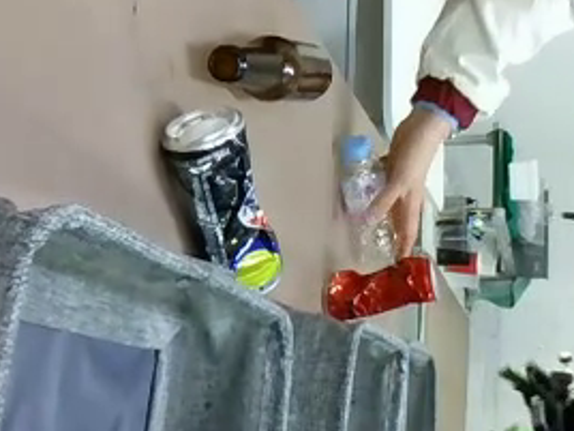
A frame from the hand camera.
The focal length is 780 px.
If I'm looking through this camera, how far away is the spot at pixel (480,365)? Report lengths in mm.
3705 mm.
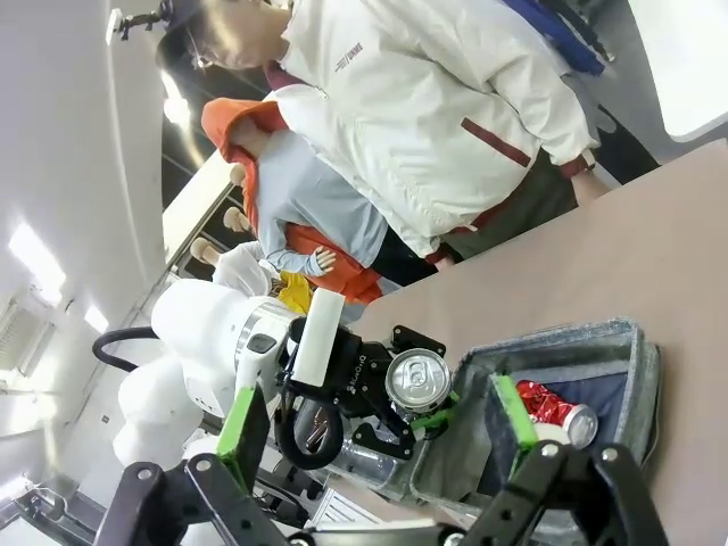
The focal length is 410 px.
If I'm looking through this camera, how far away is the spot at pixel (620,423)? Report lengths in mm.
294 mm.
